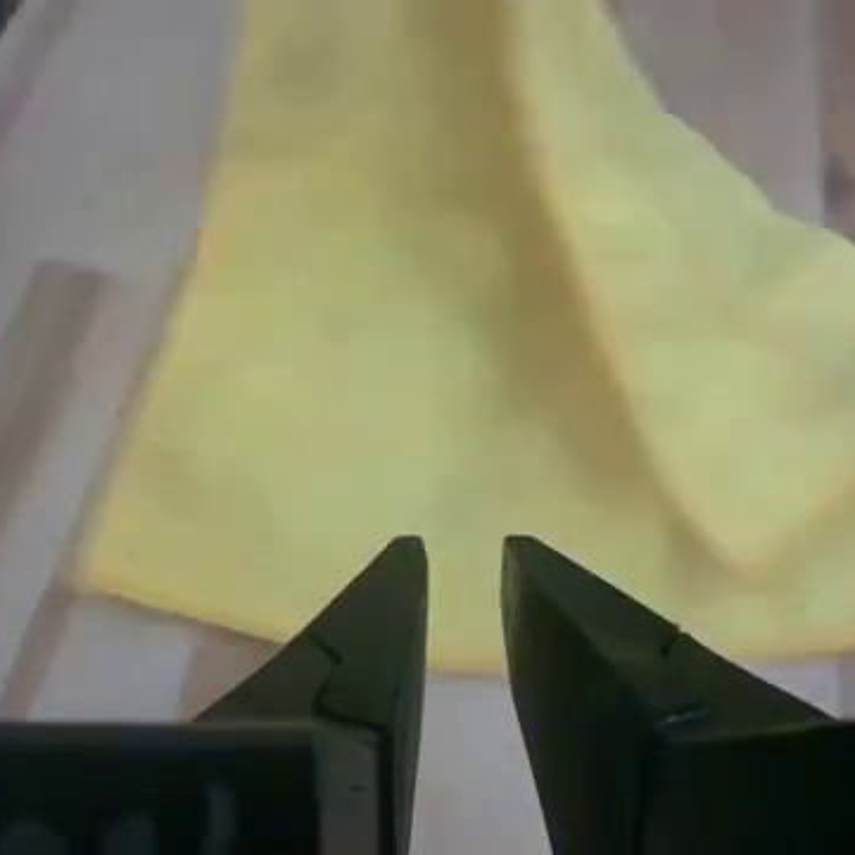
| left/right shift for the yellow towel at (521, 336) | Right by 31 millimetres. |
